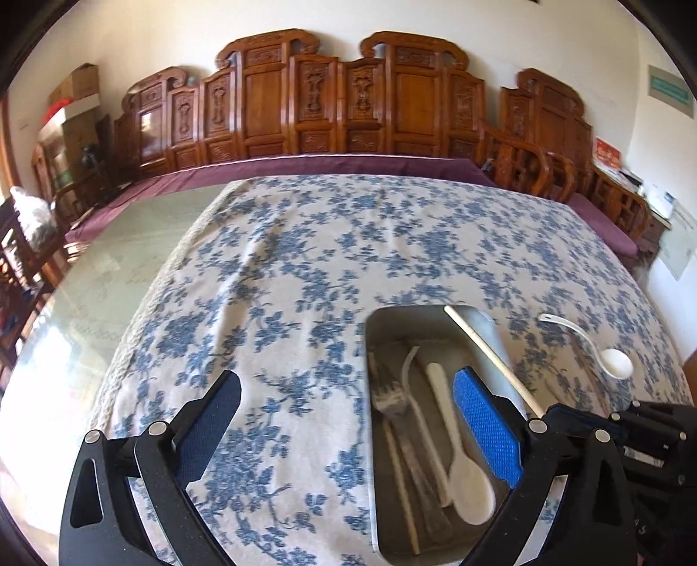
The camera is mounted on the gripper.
<question>How far back from the lens is the point at (x=539, y=270)? A rough figure will do.</question>
<answer>360 millimetres.</answer>
<question>The white plastic fork at pixel (x=425, y=435) is how far from the camera? A rough figure will do.</question>
<answer>201 millimetres.</answer>
<question>Judging from the image, how far is the point at (x=211, y=476) from the white plastic fork at pixel (x=425, y=435)? A rough figure will do.</question>
<answer>190 millimetres.</answer>
<question>Find the depth of the metal fork at pixel (x=388, y=401). A rough figure will do.</question>
<answer>209 millimetres.</answer>
<question>Need depth of the point at (x=429, y=163) from the camera. A rough figure will do.</question>
<answer>1009 millimetres.</answer>
